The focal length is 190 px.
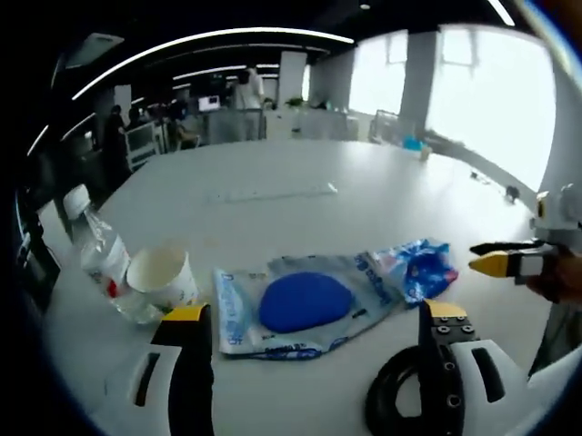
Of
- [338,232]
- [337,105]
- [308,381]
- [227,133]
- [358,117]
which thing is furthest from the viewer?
[337,105]

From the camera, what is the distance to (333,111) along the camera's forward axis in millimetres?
1406

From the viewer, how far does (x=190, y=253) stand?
0.853 feet

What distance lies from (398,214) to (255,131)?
119.8cm

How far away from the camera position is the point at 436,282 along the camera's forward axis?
0.768ft

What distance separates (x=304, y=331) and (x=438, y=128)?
274.2cm

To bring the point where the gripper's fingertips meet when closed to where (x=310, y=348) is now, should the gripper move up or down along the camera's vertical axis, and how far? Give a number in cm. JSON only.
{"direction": "down", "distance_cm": 7.5}

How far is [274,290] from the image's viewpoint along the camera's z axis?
0.213 meters

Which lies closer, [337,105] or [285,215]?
[285,215]

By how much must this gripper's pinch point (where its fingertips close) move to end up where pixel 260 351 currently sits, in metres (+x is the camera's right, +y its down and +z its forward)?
(-0.044, 0.074, 0.028)

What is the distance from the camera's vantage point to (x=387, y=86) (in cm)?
257.7

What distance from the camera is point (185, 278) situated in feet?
0.491

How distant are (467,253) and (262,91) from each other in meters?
2.618

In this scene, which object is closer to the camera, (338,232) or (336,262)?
(336,262)

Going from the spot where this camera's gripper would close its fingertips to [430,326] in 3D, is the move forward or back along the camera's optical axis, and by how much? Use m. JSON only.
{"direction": "back", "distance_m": 0.051}

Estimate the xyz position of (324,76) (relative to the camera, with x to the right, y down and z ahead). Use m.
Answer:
(0.426, -4.177, 4.355)

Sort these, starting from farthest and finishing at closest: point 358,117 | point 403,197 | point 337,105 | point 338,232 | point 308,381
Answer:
point 337,105
point 358,117
point 403,197
point 338,232
point 308,381

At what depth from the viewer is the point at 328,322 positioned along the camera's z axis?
19.2 centimetres

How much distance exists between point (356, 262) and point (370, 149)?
809 mm

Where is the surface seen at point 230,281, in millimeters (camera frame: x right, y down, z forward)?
(-92, 68, 205)

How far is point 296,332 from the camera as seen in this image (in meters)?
0.180

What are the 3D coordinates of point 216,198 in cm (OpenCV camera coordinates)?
(-20.9, -5.5, 40.0)

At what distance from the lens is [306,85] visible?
472.0 cm

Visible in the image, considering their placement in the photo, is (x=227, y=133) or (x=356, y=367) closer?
(x=356, y=367)

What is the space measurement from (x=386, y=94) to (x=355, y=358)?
3755 mm

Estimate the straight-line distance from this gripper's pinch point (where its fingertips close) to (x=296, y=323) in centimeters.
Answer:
8.0

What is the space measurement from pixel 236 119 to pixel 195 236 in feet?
4.045
